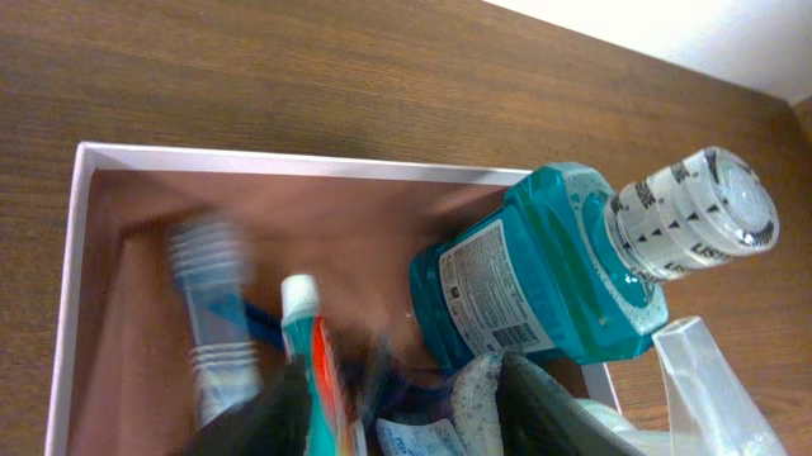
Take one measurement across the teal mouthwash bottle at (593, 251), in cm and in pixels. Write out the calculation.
True size ~ 7.1 cm
Edges: (585, 167), (605, 359)
Size in the image = sqrt((605 - 585)**2 + (359 - 167)**2) = 193 px
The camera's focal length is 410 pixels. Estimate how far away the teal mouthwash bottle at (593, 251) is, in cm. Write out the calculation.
Depth = focal length * true size / size in the image = 410 * 7.1 / 193 = 15.1 cm
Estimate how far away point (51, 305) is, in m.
0.18
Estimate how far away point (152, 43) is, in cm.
24.8
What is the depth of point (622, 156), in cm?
41.7
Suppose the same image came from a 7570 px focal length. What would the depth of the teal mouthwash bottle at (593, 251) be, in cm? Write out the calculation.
Depth = focal length * true size / size in the image = 7570 * 7.1 / 193 = 278.5 cm
